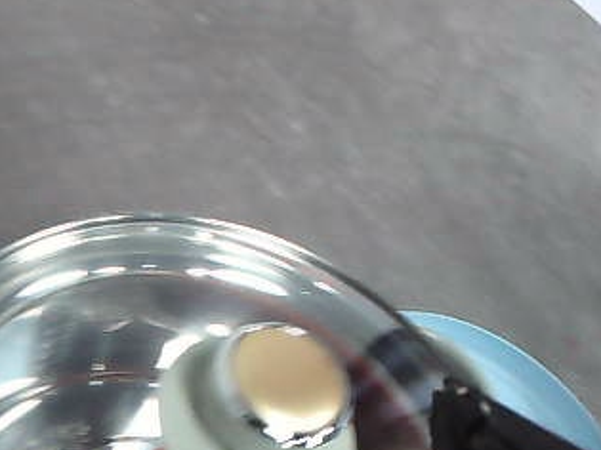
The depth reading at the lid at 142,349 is 14.9 in.
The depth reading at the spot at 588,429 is 22.4 in.
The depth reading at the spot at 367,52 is 33.4 in.
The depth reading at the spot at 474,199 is 29.1 in.
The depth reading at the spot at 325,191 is 26.3 in.
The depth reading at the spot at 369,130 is 29.6 in.
